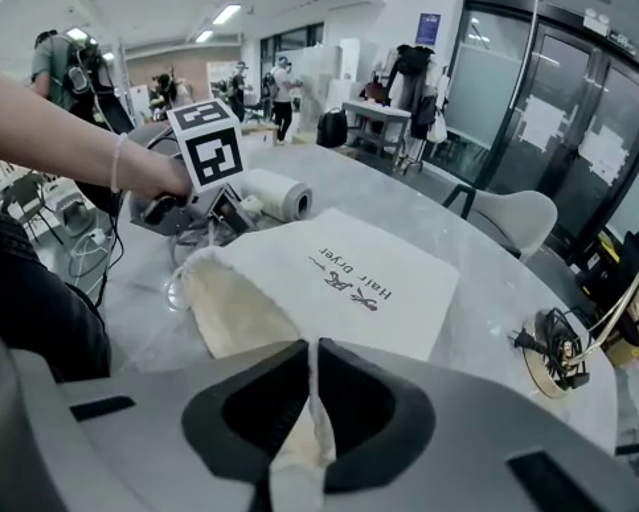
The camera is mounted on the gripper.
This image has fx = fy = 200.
Question: Is the beige cloth bag at (351, 285) set back farther from the camera than the spot at pixel (340, 139)? Write 1 for yes and 0 for no.
Answer: 0

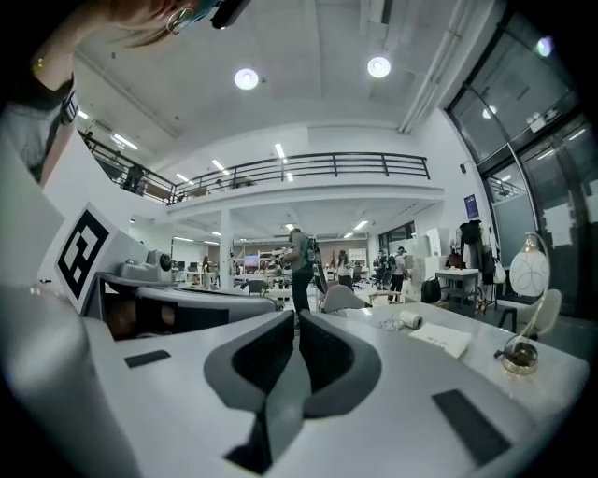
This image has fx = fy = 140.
Question: Is the dryer at (403, 320) set back farther from the camera than the spot at pixel (356, 244)? Write 1 for yes and 0 for no.
Answer: 0

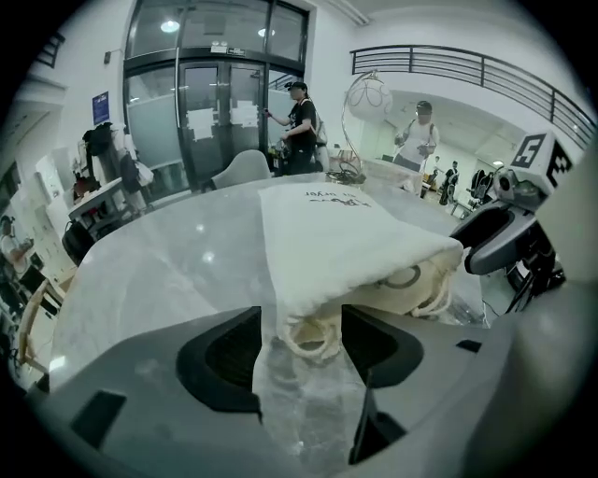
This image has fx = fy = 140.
Question: Is the spot at pixel (249, 227) set back farther from the camera than the spot at pixel (231, 133)? Write 1 for yes and 0 for no.
Answer: 0

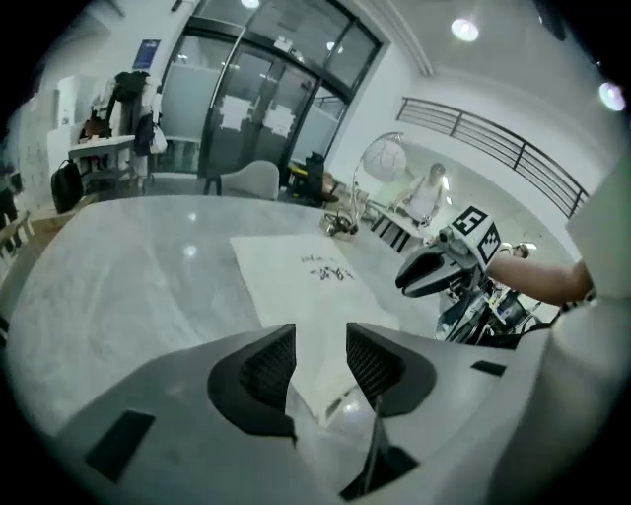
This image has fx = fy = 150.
Question: Is the spot at pixel (309, 230) set back farther from the camera than the spot at pixel (305, 301)? Write 1 for yes and 0 for no.
Answer: 1

